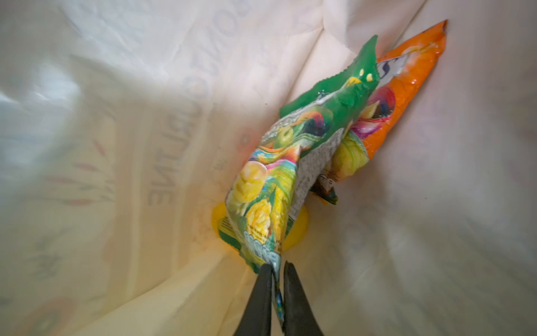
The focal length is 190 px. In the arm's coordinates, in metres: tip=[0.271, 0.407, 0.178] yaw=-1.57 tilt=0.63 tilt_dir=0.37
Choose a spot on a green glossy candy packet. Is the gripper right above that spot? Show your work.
Green glossy candy packet: at (295, 149)
Where the gripper would land: (297, 232)
Offset right in the picture ≈ 0.011 m
Offset up in the picture ≈ 0.059 m
Picture right, in the arm's axes = (cos(yaw), sin(yaw)) = (cos(-1.57), sin(-1.57)) = (0.001, -1.000)
Picture up, in the arm's axes = (-sin(yaw), cos(yaw)) = (1.000, 0.001)
Move = offset right × picture right + offset up × picture up = 0.011 × (0.001, -1.000) + 0.059 × (1.000, 0.001) = (0.059, -0.011) m
Goal = tip + move = (0.271, 0.407) + (0.059, -0.011) = (0.330, 0.396) m
Distance to move = √(0.059² + (-0.011)²) = 0.060 m
Lined up (within 0.02 m)? 0.060 ≥ 0.02, so no
